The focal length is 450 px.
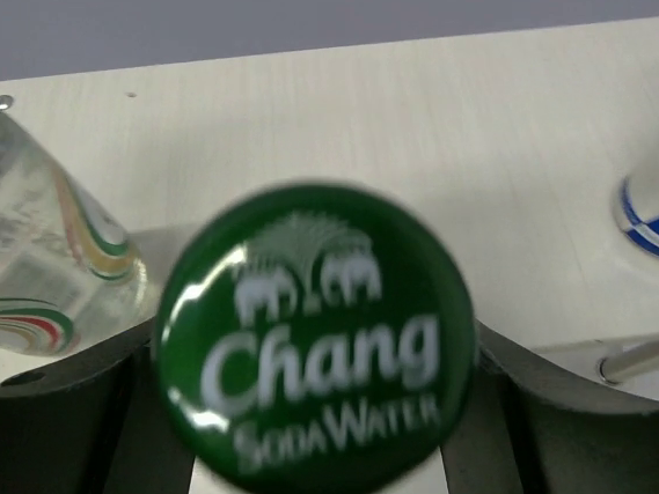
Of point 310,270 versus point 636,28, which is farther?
point 636,28

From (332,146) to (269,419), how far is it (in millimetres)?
198

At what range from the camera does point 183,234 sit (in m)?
0.232

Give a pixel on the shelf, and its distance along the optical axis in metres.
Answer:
(496,139), 0.246 metres

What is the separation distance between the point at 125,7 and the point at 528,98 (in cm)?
30.7

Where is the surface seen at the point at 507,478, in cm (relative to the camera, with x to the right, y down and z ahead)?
(2.8, 3.7, 7.0)

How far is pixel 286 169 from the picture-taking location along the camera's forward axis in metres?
0.246

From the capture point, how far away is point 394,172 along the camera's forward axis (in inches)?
9.50

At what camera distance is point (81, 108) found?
0.892 feet

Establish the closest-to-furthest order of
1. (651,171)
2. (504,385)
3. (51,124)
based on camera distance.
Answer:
1. (504,385)
2. (651,171)
3. (51,124)

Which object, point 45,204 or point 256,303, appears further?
point 45,204

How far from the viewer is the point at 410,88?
265 millimetres

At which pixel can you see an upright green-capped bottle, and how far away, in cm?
(316, 341), 7.4 cm

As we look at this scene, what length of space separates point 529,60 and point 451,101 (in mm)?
59

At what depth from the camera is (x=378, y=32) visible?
0.400 m

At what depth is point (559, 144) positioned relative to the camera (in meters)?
0.242

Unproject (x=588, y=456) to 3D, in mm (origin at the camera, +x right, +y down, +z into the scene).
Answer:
(30, 24, 51)

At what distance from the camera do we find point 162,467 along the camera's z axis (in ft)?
0.317

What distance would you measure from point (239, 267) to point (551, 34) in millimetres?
286
